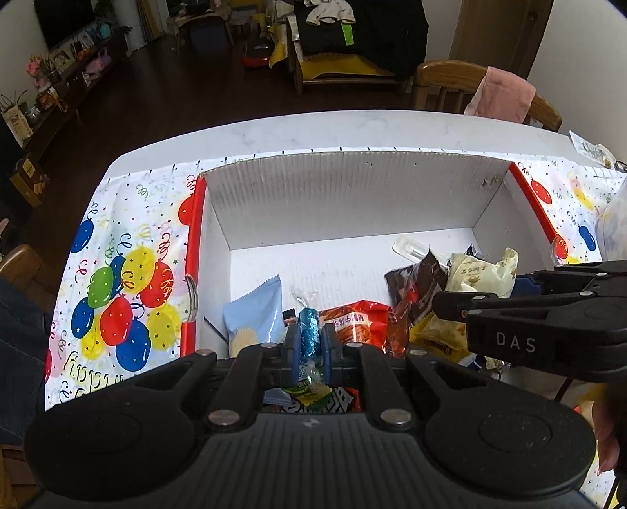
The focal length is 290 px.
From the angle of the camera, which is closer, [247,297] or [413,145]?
[247,297]

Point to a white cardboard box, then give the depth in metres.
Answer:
[353,195], 0.249 metres

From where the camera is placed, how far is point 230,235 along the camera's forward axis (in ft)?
0.893

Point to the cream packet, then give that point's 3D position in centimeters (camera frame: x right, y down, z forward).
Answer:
(476, 276), at (11.1, 1.0, 17.3)

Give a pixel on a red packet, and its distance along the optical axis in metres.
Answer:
(353, 321), 0.170 metres

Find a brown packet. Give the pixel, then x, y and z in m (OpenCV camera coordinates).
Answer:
[414, 286], at (0.086, 0.021, 0.230)

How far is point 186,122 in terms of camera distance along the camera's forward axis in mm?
1624

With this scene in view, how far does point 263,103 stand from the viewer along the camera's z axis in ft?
5.525

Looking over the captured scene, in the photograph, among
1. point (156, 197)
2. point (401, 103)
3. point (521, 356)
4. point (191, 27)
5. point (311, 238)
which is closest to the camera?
point (521, 356)

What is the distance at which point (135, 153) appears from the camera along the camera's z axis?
1.265 ft

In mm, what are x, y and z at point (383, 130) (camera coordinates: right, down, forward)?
(109, -195, 399)

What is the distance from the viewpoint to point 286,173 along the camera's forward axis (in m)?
0.221

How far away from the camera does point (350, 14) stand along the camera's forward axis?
119.0cm

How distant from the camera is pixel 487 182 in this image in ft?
0.795

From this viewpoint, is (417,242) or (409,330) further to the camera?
(417,242)

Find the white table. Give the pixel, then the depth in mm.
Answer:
[313,129], 397 mm

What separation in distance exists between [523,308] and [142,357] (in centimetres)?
29.3

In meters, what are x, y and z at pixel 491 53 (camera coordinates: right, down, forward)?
(1.416, -1.624, 1.518)

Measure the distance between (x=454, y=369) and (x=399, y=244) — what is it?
228mm

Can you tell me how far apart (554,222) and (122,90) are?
3201mm

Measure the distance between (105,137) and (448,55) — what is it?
2575mm

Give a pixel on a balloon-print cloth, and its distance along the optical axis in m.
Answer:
(117,293), 0.266 m

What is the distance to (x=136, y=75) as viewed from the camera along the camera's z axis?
2.204 m
